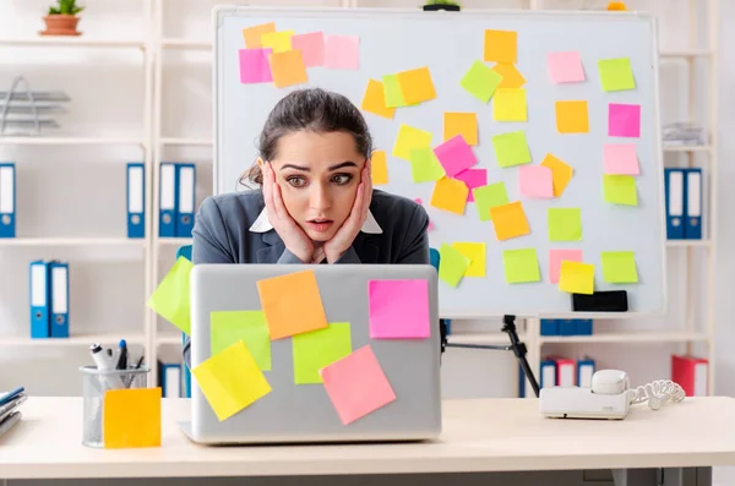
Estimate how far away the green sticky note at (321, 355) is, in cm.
129.6
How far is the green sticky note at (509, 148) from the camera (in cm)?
269.9
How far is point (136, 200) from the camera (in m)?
3.521
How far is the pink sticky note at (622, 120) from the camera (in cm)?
271.1
